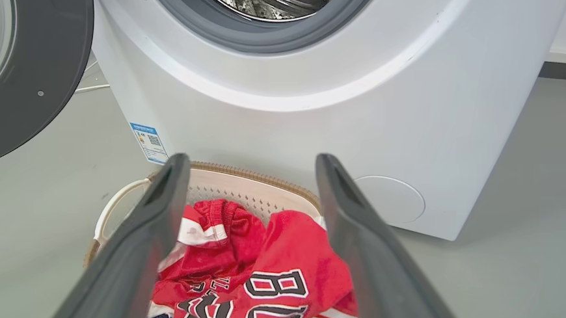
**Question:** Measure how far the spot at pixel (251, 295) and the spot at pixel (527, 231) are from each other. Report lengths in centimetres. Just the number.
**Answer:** 50.2

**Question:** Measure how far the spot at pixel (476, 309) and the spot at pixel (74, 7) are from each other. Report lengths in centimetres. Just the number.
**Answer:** 69.4

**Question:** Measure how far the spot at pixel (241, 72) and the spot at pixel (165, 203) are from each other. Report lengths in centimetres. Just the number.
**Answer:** 39.3

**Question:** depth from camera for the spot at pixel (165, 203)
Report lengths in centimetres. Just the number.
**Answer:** 8.6

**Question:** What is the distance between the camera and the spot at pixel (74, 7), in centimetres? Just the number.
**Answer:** 38.3

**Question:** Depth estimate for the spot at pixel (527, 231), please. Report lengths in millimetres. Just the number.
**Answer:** 570

